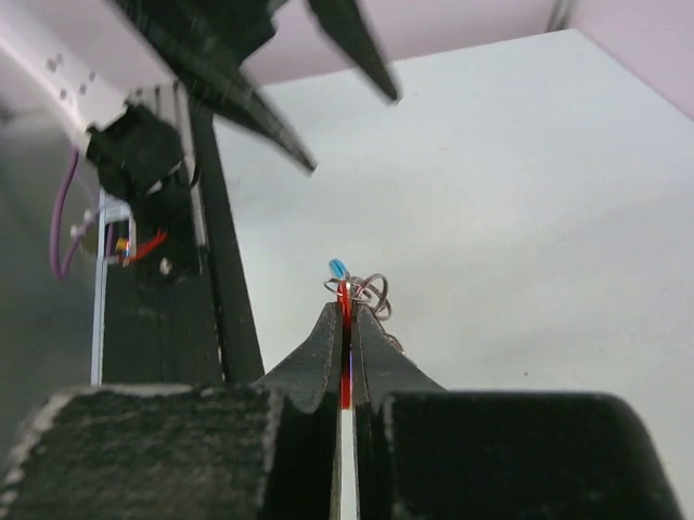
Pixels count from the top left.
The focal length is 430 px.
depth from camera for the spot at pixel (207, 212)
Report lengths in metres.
I'd estimate 0.548m.
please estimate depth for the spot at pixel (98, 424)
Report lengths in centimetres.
Looks like 3.3cm.
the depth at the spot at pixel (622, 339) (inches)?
17.2in, roughly.
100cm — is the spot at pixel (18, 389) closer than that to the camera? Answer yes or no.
yes
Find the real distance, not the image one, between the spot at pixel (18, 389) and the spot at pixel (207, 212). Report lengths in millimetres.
I'd say 272mm.
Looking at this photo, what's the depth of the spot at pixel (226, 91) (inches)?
Somewhere near 7.4in.
